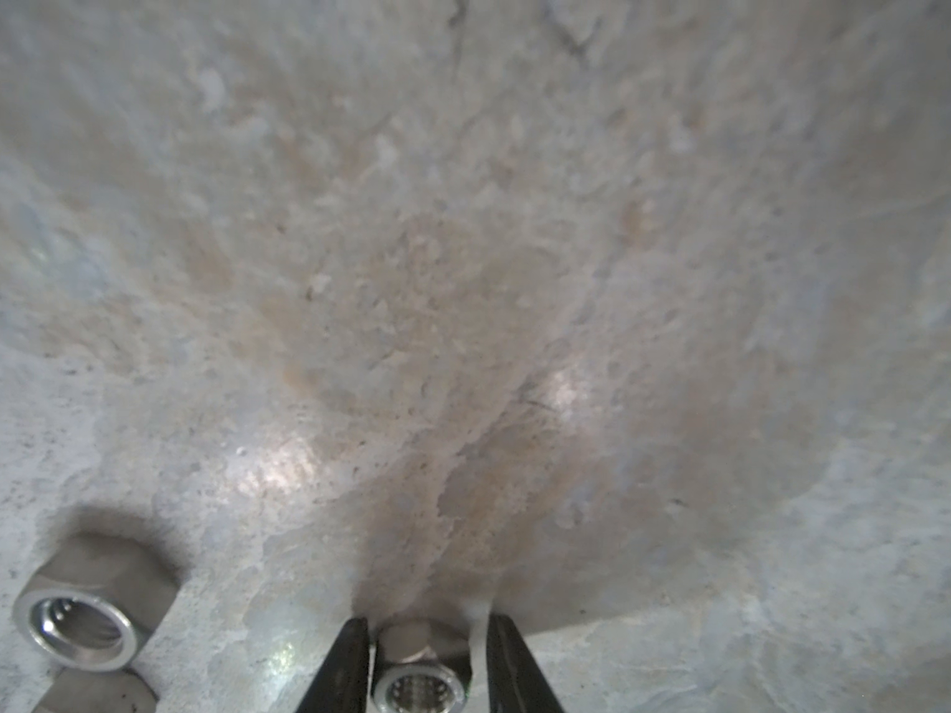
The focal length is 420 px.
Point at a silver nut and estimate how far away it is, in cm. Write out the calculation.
Position in the image: (93, 603)
Edges: (44, 564), (147, 638)
Span in the image = sqrt((147 - 44)**2 + (638 - 564)**2) = 127 px
Real span ~ 2.3 cm
Distance from the camera = focal length * real span / span in the image = 420 * 2.3 / 127 = 7.6 cm
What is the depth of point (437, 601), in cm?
9.4
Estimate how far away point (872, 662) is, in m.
0.100
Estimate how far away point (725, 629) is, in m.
0.096
